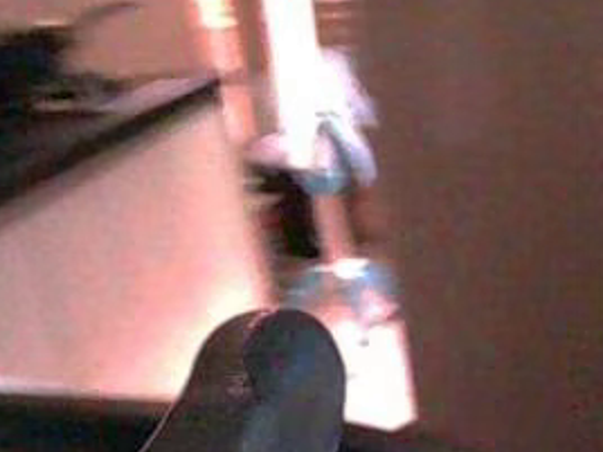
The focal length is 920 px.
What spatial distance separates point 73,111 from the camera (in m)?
0.979

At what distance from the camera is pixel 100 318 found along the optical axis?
0.937m

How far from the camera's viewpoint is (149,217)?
0.951m

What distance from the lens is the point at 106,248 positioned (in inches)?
36.92

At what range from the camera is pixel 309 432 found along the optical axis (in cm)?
8.3

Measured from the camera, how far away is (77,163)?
934mm
